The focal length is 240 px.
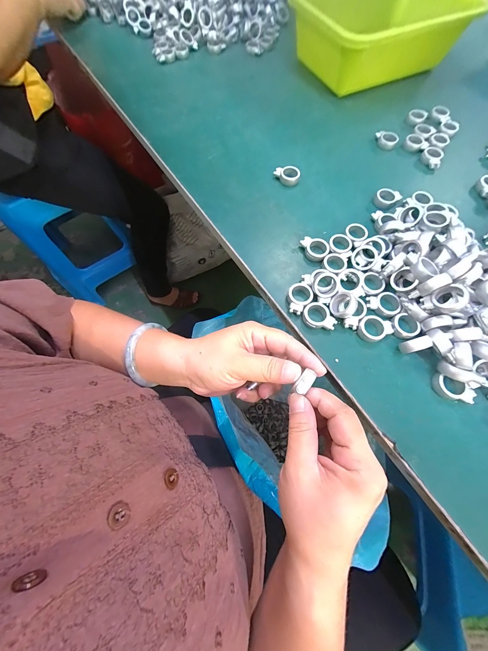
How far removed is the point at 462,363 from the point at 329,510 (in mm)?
170

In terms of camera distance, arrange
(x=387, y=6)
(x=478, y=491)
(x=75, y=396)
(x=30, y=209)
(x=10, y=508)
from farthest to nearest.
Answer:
(x=30, y=209), (x=387, y=6), (x=478, y=491), (x=75, y=396), (x=10, y=508)

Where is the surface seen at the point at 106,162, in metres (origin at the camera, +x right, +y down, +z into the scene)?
(-0.336, -0.398, 0.586)

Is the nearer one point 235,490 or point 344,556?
point 344,556

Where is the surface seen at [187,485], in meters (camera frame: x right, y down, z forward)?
(-0.042, 0.120, 0.180)

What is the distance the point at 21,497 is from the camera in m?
0.124

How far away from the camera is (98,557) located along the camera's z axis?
0.130 meters

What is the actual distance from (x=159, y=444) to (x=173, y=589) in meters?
0.082

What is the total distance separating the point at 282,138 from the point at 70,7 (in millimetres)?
500

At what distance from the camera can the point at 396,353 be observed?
236mm

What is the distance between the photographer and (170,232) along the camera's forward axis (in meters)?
0.819

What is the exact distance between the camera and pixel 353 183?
1.077ft

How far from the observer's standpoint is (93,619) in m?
0.116

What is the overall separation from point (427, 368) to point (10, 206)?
3.183 ft

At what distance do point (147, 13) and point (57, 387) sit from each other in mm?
697

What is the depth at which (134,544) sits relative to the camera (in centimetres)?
14.6

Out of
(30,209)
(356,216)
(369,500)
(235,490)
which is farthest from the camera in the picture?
(30,209)

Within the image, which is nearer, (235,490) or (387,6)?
(235,490)

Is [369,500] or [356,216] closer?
[369,500]

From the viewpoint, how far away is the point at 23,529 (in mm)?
120

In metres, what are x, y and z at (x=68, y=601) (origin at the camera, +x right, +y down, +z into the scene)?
(-0.083, 0.130, 0.113)

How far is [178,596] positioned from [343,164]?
0.473m

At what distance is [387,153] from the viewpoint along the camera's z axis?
0.348 meters
